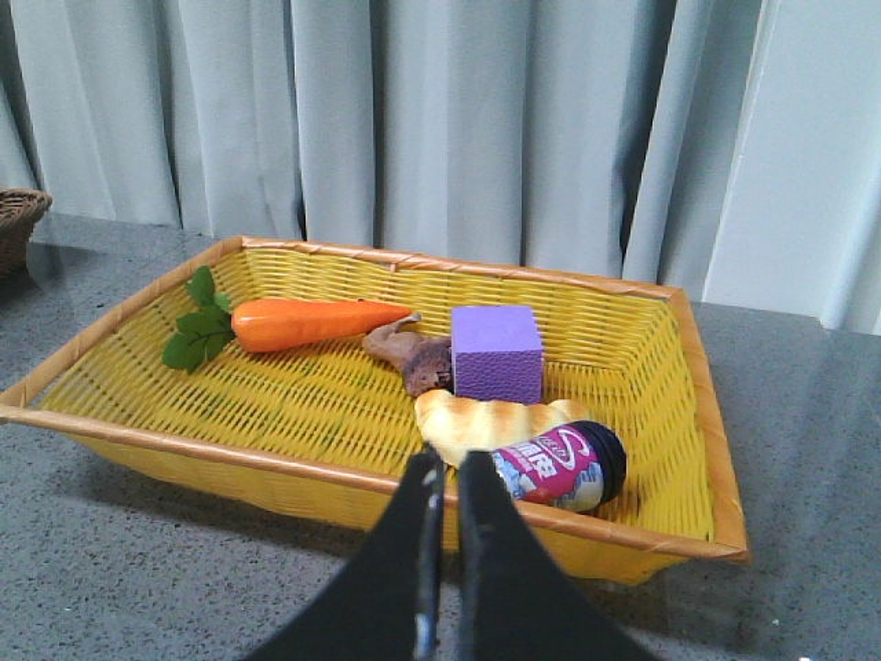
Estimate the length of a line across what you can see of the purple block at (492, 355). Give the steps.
Actual span ≈ 6.0 cm
Edges: (452, 355), (543, 355)
Span in the image = 543 - 452 = 91 px
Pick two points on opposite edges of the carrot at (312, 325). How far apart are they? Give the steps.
Actual span ≈ 11.3 cm
Edges: (231, 325), (380, 325)
Span in the image = 380 - 231 = 149 px
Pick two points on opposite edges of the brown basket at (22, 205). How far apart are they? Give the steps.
Actual span ≈ 7.1 cm
Edges: (26, 189), (26, 262)
Span in the image = 262 - 189 = 73 px
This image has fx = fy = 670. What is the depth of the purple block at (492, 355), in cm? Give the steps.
Distance = focal length * actual span / span in the image = 670 * 6.0 / 91 = 44.2 cm
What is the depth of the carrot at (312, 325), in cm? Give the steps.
Distance = focal length * actual span / span in the image = 670 * 11.3 / 149 = 50.8 cm
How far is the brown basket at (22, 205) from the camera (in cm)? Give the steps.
Distance = focal length * actual span / span in the image = 670 * 7.1 / 73 = 65.2 cm
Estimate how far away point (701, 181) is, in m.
0.650
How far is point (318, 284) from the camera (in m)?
0.585
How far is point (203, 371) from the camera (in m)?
0.503
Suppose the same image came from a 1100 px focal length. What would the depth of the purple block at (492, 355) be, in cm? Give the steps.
Distance = focal length * actual span / span in the image = 1100 * 6.0 / 91 = 72.5 cm
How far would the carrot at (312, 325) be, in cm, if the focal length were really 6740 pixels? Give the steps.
Distance = focal length * actual span / span in the image = 6740 * 11.3 / 149 = 511.2 cm
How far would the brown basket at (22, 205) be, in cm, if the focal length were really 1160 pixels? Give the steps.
Distance = focal length * actual span / span in the image = 1160 * 7.1 / 73 = 112.8 cm
